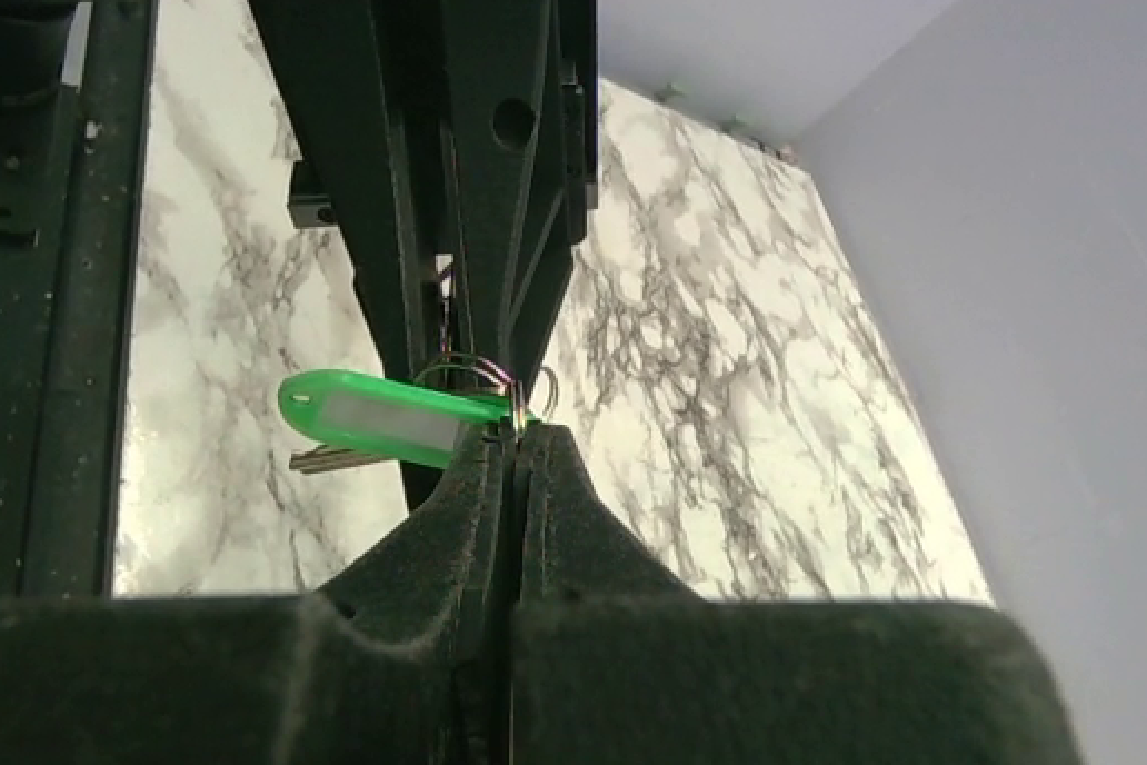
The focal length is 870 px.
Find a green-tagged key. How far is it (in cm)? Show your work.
Location: (338, 408)
Edges: (385, 459), (397, 382)
Apparent span = √((397 - 385)² + (459 - 382)²) = 78 px
Actual span ≈ 1.3 cm
Depth = focal length · actual span / apparent span = 870 · 1.3 / 78 = 14.5 cm
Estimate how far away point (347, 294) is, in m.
0.500
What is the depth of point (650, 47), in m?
0.879
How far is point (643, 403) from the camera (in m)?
0.608
